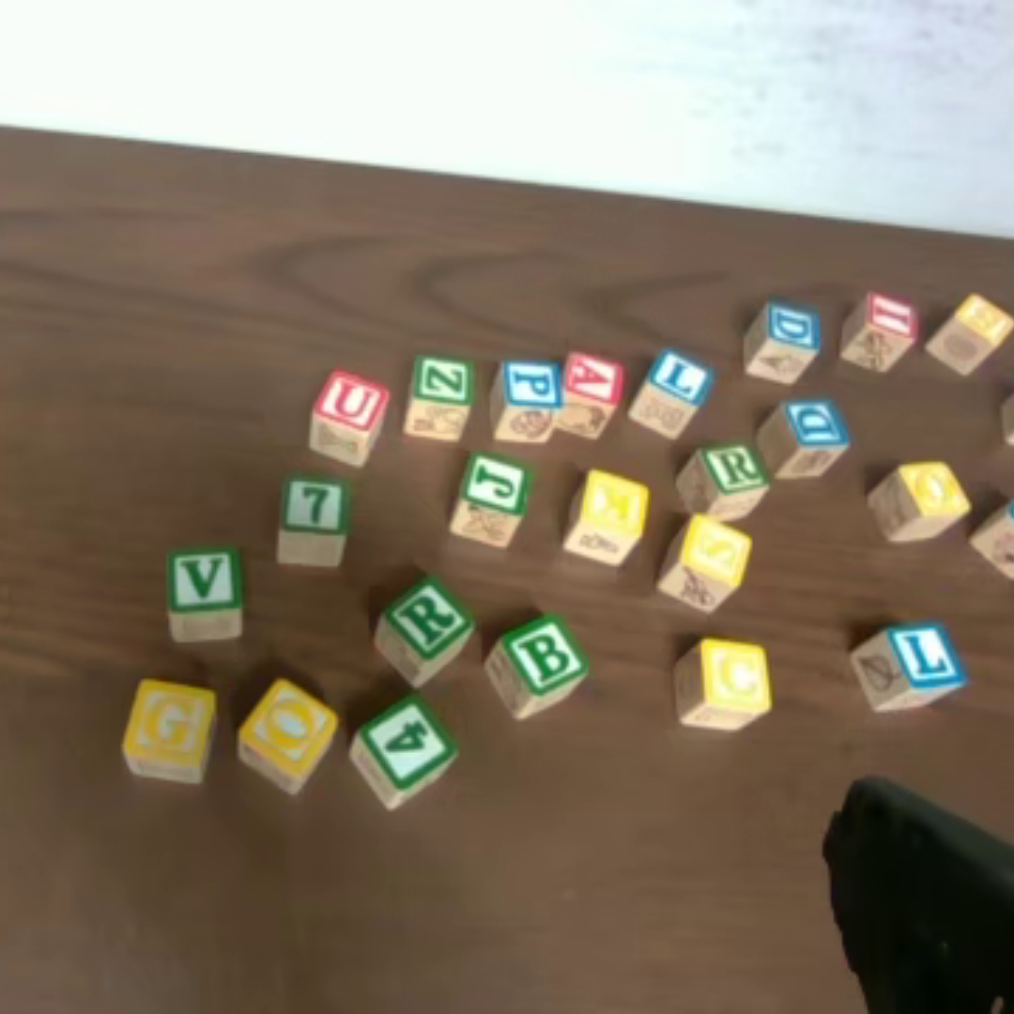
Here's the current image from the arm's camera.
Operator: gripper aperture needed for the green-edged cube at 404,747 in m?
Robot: 0.037 m
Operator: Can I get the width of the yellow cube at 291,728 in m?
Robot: 0.031 m
